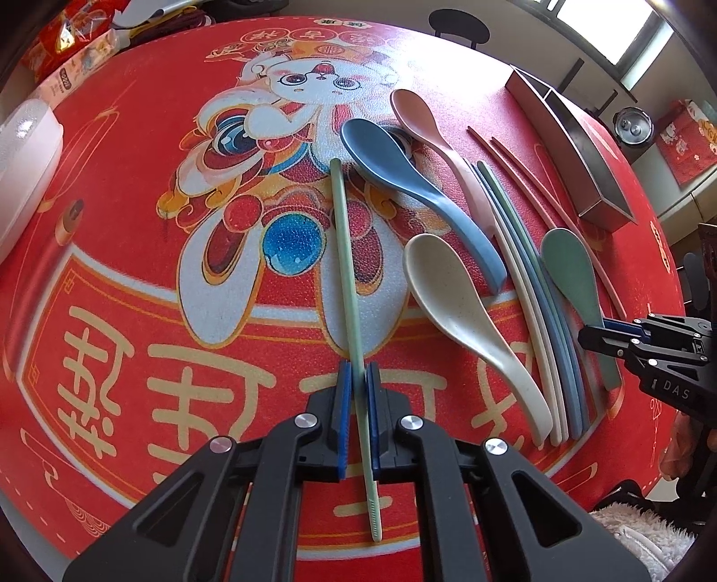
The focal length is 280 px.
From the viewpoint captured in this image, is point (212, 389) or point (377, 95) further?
point (377, 95)

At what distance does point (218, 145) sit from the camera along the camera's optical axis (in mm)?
162

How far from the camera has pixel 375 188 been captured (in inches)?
6.58

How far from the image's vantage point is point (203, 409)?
0.367 feet

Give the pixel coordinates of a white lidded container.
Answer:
(23, 170)

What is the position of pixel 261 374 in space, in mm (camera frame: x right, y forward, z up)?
(-45, 123, -36)

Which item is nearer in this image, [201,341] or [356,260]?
[201,341]

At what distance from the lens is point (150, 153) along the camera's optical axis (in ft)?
0.502

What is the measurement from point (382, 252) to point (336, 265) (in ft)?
0.089

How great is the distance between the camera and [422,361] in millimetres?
137

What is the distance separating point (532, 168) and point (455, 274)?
189 millimetres

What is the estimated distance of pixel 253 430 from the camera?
0.372 ft

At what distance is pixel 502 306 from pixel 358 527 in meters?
0.152

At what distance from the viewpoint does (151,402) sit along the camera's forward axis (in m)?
0.107

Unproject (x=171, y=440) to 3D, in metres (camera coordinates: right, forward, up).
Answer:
(-0.094, 0.103, -0.072)

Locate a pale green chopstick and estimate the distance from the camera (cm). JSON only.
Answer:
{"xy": [345, 251], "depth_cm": 14.7}

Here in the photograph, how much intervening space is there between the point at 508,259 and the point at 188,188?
0.217 metres

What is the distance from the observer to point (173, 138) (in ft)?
0.527

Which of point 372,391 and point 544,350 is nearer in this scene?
point 372,391
